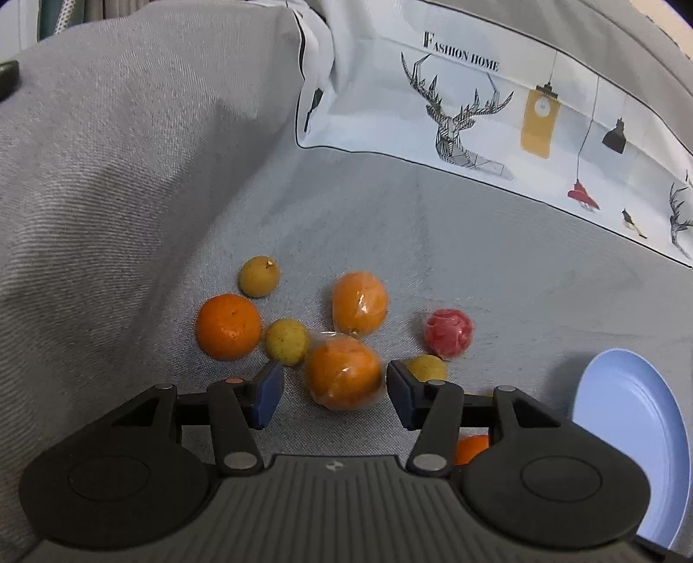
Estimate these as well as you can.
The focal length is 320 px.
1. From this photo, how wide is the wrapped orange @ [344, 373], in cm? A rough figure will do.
Approximately 4 centimeters
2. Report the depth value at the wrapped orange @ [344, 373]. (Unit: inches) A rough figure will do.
Approximately 6 inches
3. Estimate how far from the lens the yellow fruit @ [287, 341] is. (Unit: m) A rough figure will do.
Approximately 0.18 meters
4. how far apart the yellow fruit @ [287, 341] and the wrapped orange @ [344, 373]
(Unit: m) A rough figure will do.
Approximately 0.04 meters
